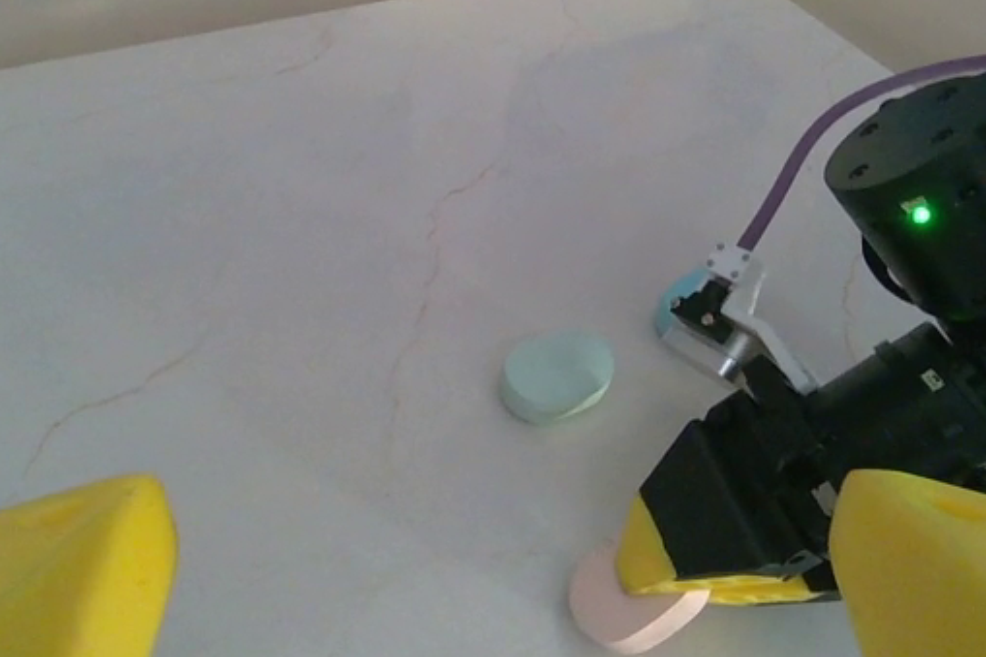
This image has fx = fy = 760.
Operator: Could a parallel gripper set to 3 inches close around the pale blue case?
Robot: Yes
